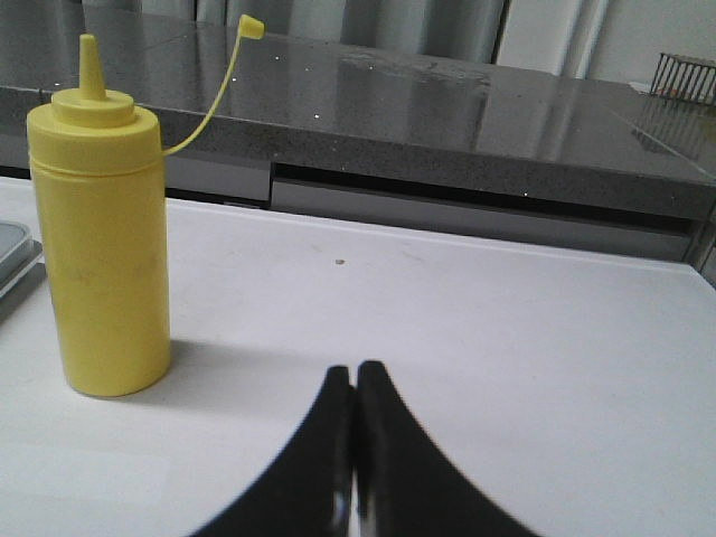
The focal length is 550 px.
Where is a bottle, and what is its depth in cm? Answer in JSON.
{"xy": [95, 144], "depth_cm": 26.4}
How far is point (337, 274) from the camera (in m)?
0.497
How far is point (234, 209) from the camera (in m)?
0.583
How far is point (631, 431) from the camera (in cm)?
36.7
